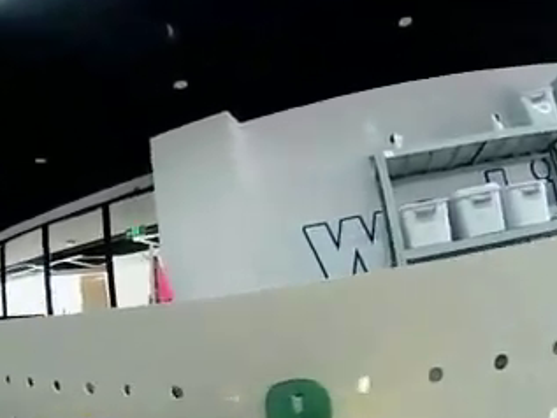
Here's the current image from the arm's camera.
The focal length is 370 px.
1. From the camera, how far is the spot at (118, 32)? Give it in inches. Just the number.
80.6
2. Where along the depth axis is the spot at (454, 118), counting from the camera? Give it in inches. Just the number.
98.9
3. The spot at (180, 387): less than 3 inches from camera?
No
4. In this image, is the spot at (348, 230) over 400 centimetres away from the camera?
No
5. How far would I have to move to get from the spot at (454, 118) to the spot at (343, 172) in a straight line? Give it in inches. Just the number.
38.3
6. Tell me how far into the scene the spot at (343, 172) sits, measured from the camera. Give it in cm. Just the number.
267.5
